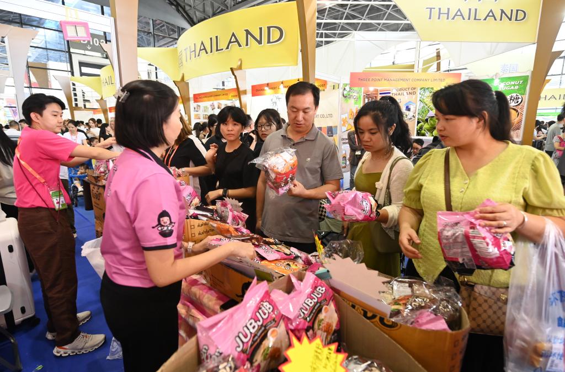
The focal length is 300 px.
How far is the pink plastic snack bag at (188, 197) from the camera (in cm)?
182.6
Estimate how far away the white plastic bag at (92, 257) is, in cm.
158.4
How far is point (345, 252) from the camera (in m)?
1.388
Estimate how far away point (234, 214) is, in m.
1.622
